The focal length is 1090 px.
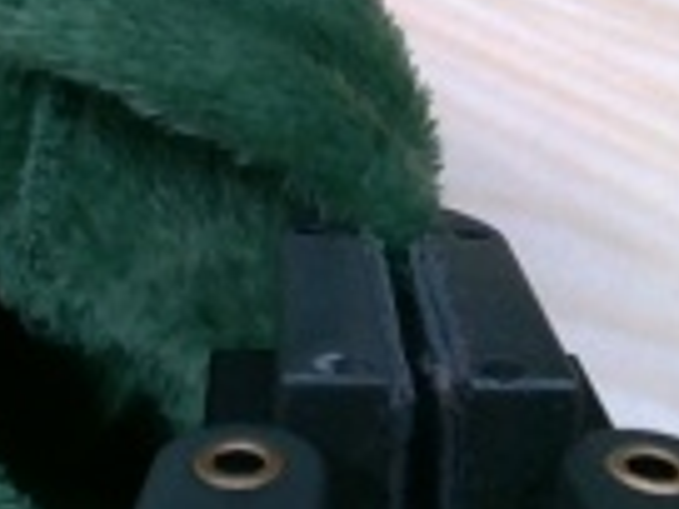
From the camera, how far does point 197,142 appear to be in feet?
0.33

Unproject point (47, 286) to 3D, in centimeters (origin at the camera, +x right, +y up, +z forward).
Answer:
(-3.0, -0.3, 10.9)

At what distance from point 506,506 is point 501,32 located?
21.5 cm

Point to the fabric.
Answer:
[37, 37]

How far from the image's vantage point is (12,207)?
0.374 ft

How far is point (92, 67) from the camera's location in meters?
0.10

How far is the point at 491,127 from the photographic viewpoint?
258 millimetres

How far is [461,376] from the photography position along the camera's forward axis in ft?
0.24

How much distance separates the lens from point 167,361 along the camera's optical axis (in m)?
0.11

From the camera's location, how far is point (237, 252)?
105 millimetres

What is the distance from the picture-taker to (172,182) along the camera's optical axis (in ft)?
0.34

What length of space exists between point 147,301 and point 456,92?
169 mm

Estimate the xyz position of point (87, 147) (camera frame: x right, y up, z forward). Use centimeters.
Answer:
(-2.6, 1.1, 11.1)

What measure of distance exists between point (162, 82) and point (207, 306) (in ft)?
0.08
